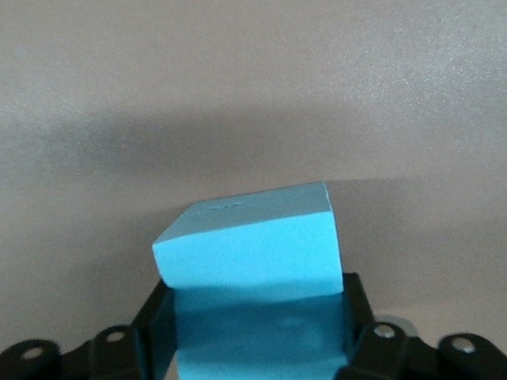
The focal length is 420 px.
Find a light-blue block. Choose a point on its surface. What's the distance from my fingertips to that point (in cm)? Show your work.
Where the fingertips would meet: pixel (261, 290), depth: about 16.4 cm
Light-blue block: pixel (251, 265), depth: about 13.9 cm
Forward = object depth - fingertip depth = 13.9 - 16.4 = -2.5 cm
Right of the fingertips: about -0.2 cm
Down from the fingertips: about -1.7 cm
Straight-line distance = sqrt(forward^2 + right^2 + down^2) = sqrt((-2.5)^2 + (-0.2)^2 + (-1.7)^2) = 3.0 cm
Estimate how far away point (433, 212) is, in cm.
19.0
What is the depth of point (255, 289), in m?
0.139
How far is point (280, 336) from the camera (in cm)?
14.0
